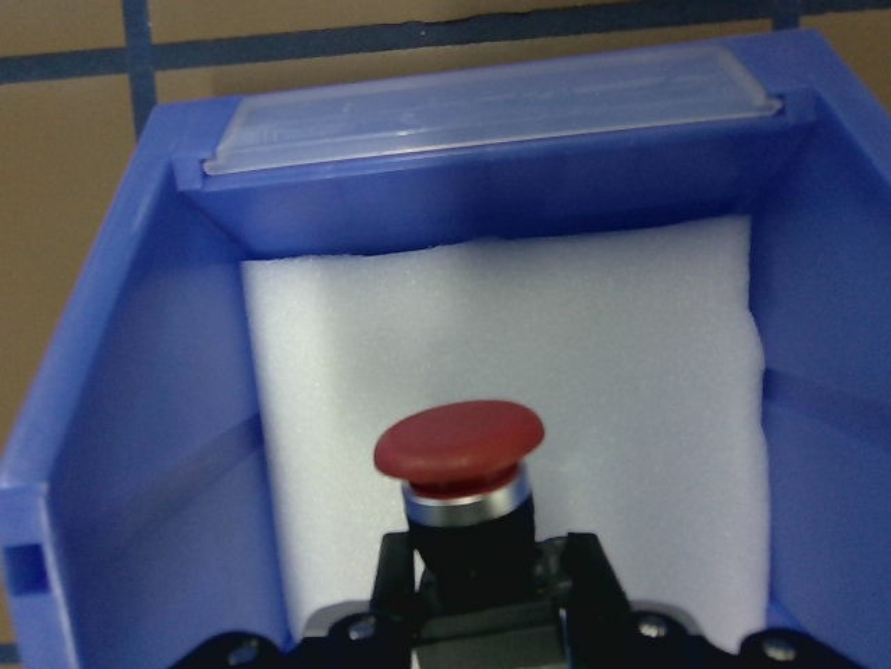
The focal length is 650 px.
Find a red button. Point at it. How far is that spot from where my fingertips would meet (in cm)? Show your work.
Where the fingertips would meet: pixel (499, 568), depth: about 16.0 cm
Red button: pixel (460, 449), depth: about 14.4 cm
Forward = object depth - fingertip depth = 14.4 - 16.0 = -1.6 cm
Right of the fingertips: about -1.0 cm
Down from the fingertips: about -3.2 cm
Distance = sqrt(forward^2 + right^2 + down^2) = sqrt((-1.6)^2 + (-1.0)^2 + (-3.2)^2) = 3.7 cm
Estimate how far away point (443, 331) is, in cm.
22.0
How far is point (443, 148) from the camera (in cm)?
17.8
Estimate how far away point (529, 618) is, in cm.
11.6
